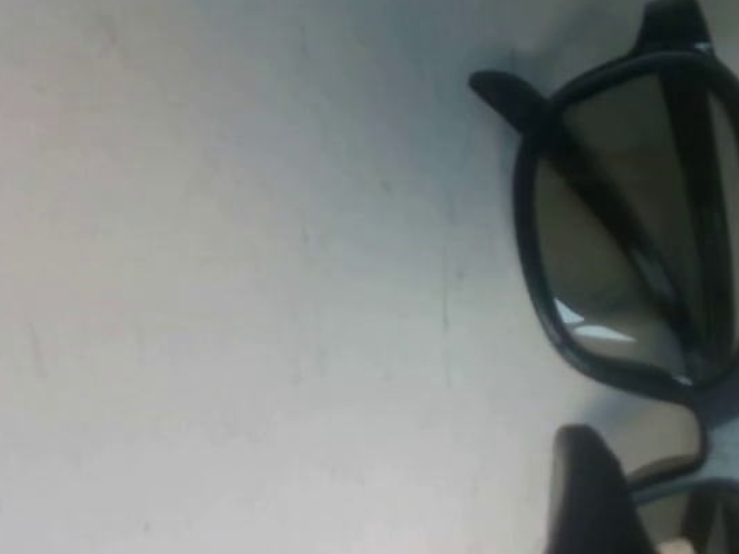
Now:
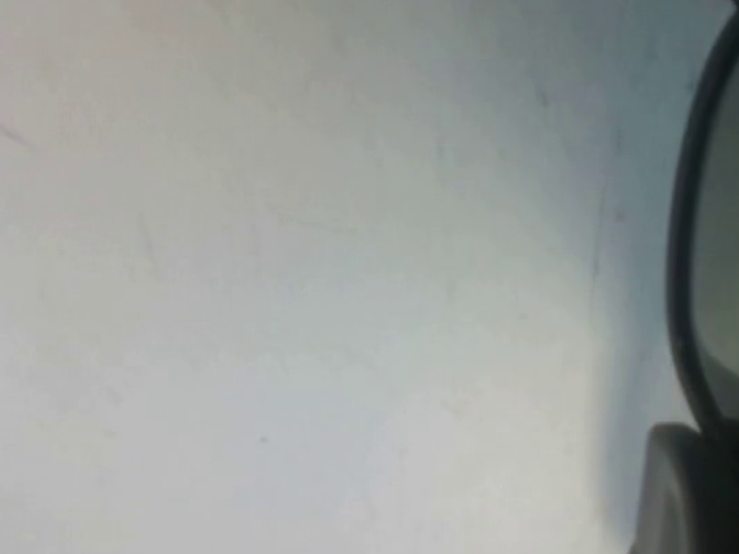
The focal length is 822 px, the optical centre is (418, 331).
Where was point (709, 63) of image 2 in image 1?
[508, 151]
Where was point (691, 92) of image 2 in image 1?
[499, 175]
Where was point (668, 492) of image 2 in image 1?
on the gripper
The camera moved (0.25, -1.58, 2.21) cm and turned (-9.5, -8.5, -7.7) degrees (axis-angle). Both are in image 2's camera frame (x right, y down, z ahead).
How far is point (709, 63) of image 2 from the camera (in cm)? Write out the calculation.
In image 1: (508, 151)
Lens distortion: small
Corrected for the turn = (508, 151) rotated by (9.5, 8.5, 7.7) degrees = (678, 17)
Disparity in y = 17 - 63 = -46 px
Pixels from centre = 17 - 331 = -314 px
Depth = (focal length · move down - pixels from centre · move ahead) / disparity = (822 · (-1.58) - (-314) · 2.21) / (-46) = (-1298.76 - (-693.94)) / (-46) = -604.82 / (-46) = 13.1 cm
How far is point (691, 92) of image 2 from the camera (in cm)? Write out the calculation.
In image 1: (499, 175)
Lens distortion: small
Corrected for the turn = (499, 175) rotated by (9.5, 8.5, 7.7) degrees = (663, 43)
Disparity in y = 43 - 92 = -49 px
Pixels from centre = 43 - 331 = -288 px
Depth = (focal length · move down - pixels from centre · move ahead) / disparity = (822 · (-1.58) - (-288) · 2.21) / (-49) = (-1298.76 - (-636.48)) / (-49) = -662.28 / (-49) = 13.5 cm
